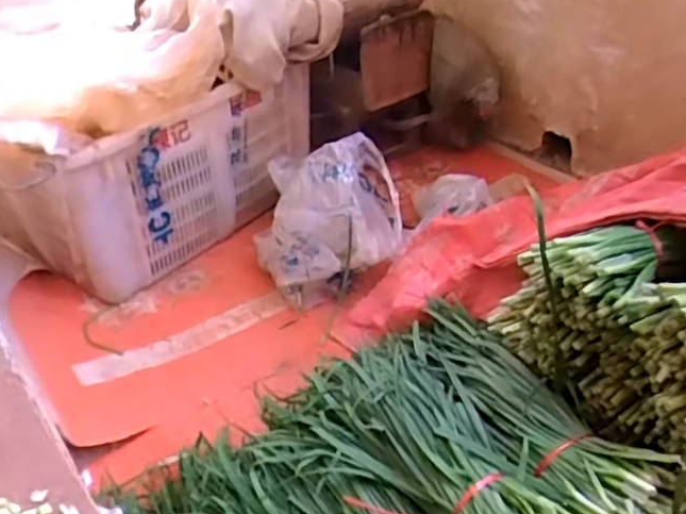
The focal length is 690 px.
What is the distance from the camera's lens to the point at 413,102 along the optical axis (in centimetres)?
162.0

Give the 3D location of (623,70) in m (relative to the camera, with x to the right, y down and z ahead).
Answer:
(0.527, -0.349, 1.301)

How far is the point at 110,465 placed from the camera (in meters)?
1.012

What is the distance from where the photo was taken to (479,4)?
5.297ft

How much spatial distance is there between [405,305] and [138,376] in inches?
18.69

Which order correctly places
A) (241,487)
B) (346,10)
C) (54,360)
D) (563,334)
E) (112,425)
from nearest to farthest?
1. (563,334)
2. (241,487)
3. (112,425)
4. (54,360)
5. (346,10)

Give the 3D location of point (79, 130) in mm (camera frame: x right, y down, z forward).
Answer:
(-431, -207, 1135)

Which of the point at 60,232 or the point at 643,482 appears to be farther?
the point at 60,232

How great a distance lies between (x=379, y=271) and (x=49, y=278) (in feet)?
2.289

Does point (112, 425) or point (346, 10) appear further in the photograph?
point (346, 10)

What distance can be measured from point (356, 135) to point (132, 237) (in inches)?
18.24

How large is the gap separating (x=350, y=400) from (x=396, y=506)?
15.2 centimetres

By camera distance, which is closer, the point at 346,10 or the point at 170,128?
the point at 170,128

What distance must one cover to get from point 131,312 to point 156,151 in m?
0.319

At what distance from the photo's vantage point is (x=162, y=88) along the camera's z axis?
1.110 m

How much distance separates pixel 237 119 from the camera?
1354 millimetres

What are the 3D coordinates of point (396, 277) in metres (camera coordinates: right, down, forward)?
(0.097, 0.037, 1.263)

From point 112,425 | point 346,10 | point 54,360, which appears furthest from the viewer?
point 346,10

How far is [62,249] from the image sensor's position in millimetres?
1294

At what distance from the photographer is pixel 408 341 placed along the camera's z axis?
37.13 inches

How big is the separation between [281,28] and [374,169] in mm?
321

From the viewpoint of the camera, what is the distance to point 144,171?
1.241 m

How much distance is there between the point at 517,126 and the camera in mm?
1684
